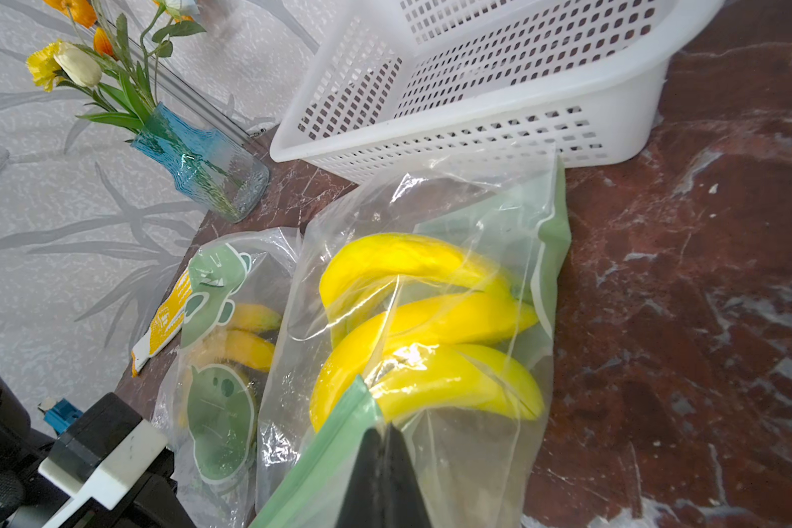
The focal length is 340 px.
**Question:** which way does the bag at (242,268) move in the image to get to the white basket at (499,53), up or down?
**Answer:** up

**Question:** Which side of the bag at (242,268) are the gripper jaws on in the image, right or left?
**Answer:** right

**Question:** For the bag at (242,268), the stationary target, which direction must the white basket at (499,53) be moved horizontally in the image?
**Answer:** left

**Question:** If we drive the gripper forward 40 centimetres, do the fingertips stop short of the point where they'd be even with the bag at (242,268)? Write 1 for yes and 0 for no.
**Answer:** 0

